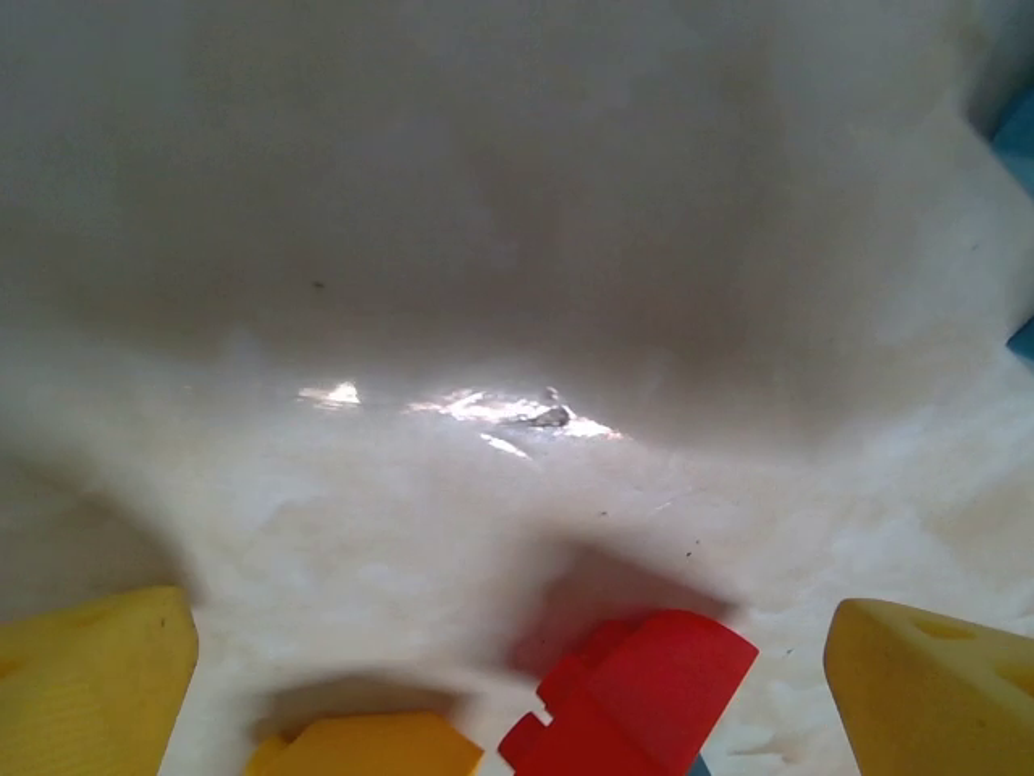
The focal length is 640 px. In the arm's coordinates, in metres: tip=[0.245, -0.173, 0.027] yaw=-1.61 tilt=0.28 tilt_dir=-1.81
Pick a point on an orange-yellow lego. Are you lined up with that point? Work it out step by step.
Orange-yellow lego: at (364, 747)
Spot straight below the gripper: (486, 551)
Offset right in the image ≈ -0.025 m
Offset up in the image ≈ -0.036 m
Image right, in the arm's axes = (cos(yaw), sin(yaw)) = (cos(-1.61), sin(-1.61)) = (-0.039, -0.999)
Image up, in the arm's axes = (-sin(yaw), cos(yaw)) = (0.999, -0.039)
Move = offset right · image right + offset up · image up = -0.025 · (-0.039, -0.999) + (-0.036) · (0.999, -0.039) = (-0.035, 0.026) m
Target = tip + move = (0.245, -0.173) + (-0.035, 0.026) = (0.210, -0.147) m
Distance to move = √((-0.035)² + 0.026²) = 0.044 m
Lined up (within 0.02 m)? 0.044 ≥ 0.02, so no
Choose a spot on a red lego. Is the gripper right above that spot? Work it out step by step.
Red lego: at (634, 699)
Spot straight below the gripper: (486, 551)
Offset right in the image ≈ 0.019 m
Offset up in the image ≈ -0.016 m
Image right, in the arm's axes = (cos(yaw), sin(yaw)) = (cos(-1.61), sin(-1.61)) = (-0.039, -0.999)
Image up, in the arm's axes = (-sin(yaw), cos(yaw)) = (0.999, -0.039)
Move = offset right · image right + offset up · image up = 0.019 · (-0.039, -0.999) + (-0.016) · (0.999, -0.039) = (-0.017, -0.018) m
Target = tip + move = (0.245, -0.173) + (-0.017, -0.018) = (0.228, -0.191) m
Distance to move = √((-0.017)² + (-0.018)²) = 0.025 m
Lined up (within 0.02 m)? 0.025 ≥ 0.02, so no
